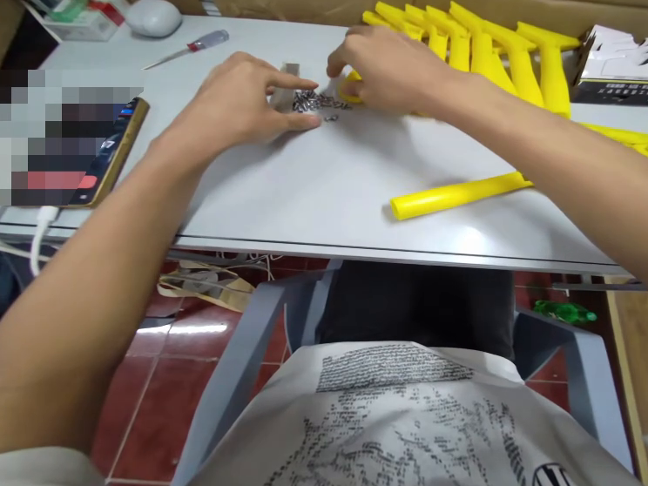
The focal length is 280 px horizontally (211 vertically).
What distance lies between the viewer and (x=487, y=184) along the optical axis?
22.2cm

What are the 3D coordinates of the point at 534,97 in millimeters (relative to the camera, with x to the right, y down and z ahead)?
(222, -207, 229)

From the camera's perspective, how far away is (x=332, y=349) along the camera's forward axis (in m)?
0.49

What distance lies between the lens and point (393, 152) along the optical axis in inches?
10.55

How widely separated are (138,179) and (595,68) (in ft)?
1.49

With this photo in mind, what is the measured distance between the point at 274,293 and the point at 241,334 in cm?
7.9

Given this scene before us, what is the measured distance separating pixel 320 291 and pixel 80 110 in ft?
1.66

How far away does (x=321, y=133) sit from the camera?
28.9cm

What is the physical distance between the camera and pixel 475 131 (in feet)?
0.54

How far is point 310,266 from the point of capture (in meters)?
1.11

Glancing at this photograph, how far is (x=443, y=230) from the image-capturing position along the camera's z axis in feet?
0.81

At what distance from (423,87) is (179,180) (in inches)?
7.89

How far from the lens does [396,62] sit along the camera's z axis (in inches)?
7.04

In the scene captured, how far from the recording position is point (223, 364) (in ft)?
1.46

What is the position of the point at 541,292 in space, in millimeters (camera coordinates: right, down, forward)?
(844, 261, 955)

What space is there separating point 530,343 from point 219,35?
803 millimetres

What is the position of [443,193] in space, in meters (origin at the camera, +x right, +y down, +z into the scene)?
(0.108, -0.060, 0.228)
